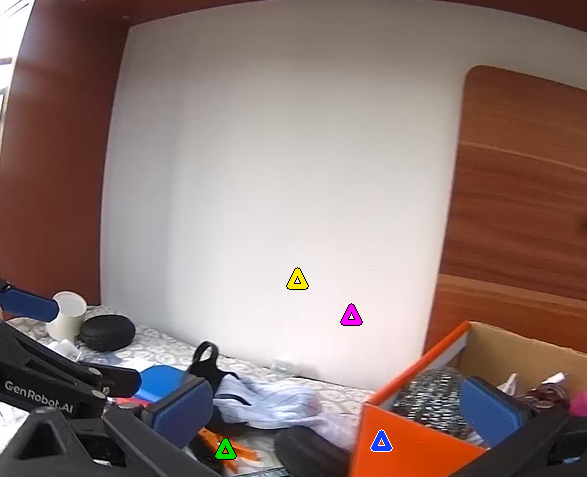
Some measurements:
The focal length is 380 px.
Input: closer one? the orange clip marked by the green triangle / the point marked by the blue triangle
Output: the point marked by the blue triangle
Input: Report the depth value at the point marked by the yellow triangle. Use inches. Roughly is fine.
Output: 17 inches
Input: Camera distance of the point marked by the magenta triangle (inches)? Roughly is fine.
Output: 17 inches
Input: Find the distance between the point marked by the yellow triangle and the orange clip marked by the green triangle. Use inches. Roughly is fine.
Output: 9 inches
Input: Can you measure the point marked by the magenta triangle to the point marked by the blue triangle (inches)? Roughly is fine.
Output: 10 inches
